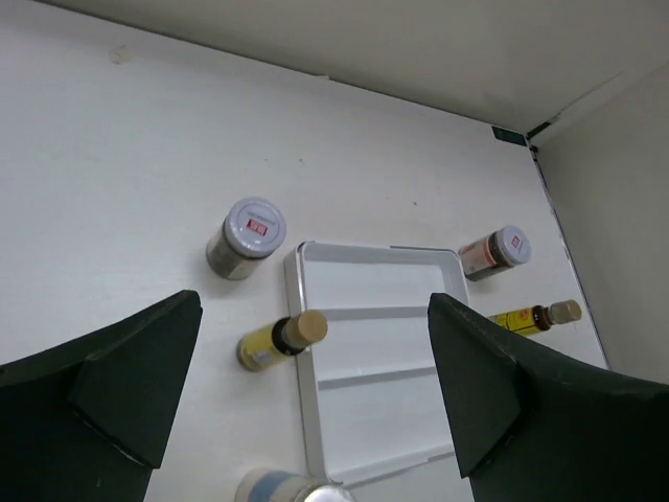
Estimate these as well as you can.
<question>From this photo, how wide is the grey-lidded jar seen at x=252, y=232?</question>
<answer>6 cm</answer>
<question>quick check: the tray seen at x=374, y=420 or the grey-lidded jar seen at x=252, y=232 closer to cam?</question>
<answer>the grey-lidded jar</answer>
